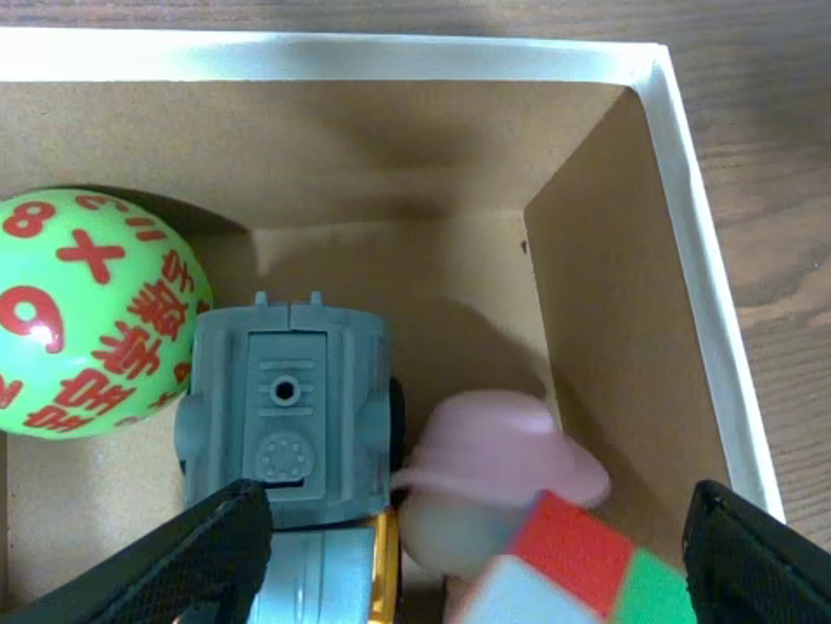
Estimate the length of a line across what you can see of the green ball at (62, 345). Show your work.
Physical size ≈ 6.0 cm
Endpoints: (62, 189), (62, 437)
Apparent size = 437 − 189 = 248 px
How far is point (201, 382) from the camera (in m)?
0.128
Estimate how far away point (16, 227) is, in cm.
12.5
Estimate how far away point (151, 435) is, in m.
0.180
